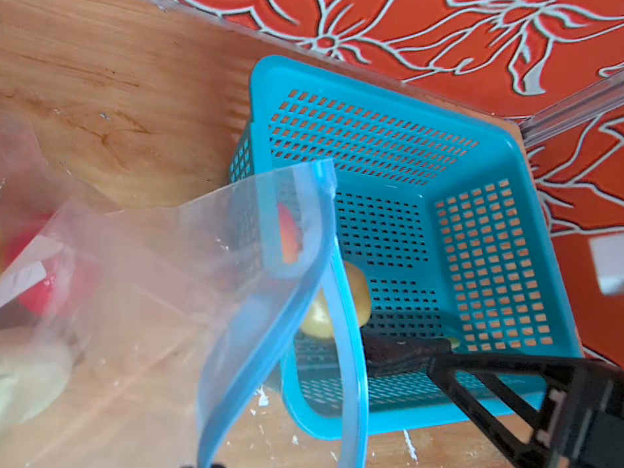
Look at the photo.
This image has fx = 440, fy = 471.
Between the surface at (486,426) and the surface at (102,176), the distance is 0.311 meters.
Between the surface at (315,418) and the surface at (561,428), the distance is 0.122 meters.
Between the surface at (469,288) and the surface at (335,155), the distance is 0.217 meters.
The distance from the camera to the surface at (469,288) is 0.567 meters.
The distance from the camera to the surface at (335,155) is 0.483 meters.
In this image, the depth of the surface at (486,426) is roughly 0.290 meters.
